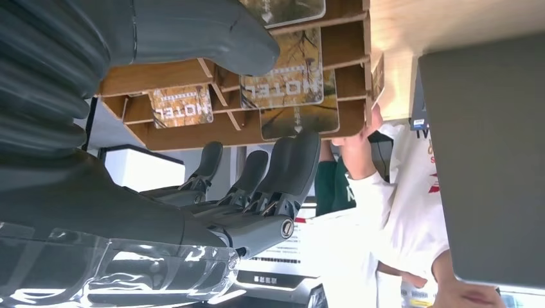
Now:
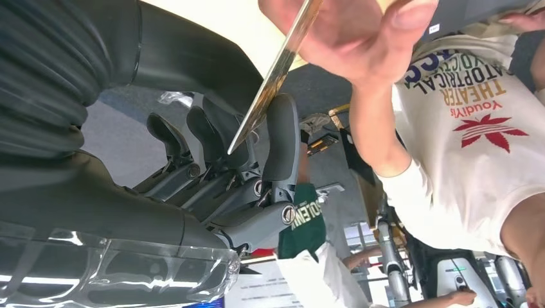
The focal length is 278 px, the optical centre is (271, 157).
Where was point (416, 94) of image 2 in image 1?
[412, 137]
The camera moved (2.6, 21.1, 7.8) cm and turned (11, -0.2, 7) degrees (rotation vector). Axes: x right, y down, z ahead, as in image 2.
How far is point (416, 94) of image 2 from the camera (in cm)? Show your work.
Same point in image 1: (412, 137)
Lens distortion: small
Corrected for the turn = (412, 137) rotated by (-11, 0.2, -7) degrees = (413, 173)
Parallax in y = 173 - 94 = 79 px
Pixels from centre = 173 - 157 = 16 px
Depth = (focal length * move down - pixels from centre * move ahead) / parallax = (278 * 21.1 - 16 * 7.8) / 79 = (5865.8 - 124.8) / 79 = 5741 / 79 = 72.7 cm
